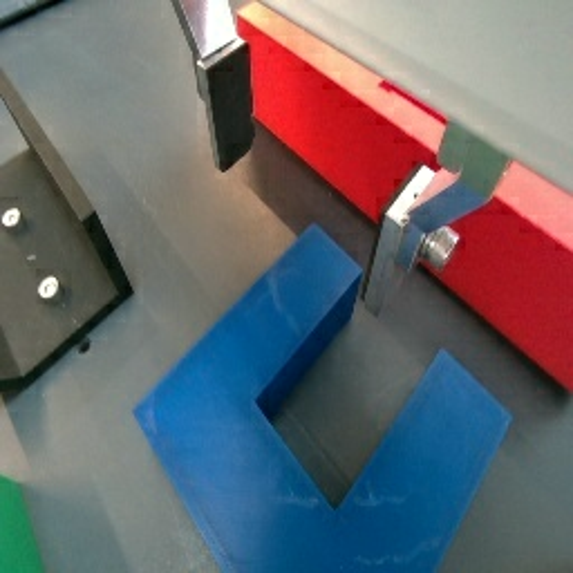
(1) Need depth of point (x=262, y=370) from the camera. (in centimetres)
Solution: Point (x=262, y=370) sits 13.5 centimetres from the camera.
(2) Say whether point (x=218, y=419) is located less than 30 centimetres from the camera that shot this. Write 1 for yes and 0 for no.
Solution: 1
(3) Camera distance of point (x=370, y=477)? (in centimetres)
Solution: The range from the camera to point (x=370, y=477) is 11.8 centimetres.
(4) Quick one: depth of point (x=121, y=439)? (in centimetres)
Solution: The range from the camera to point (x=121, y=439) is 15.4 centimetres.
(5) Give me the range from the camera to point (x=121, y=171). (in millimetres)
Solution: The distance from the camera to point (x=121, y=171) is 228 millimetres.
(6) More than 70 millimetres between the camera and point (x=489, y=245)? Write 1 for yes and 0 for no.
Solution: 1
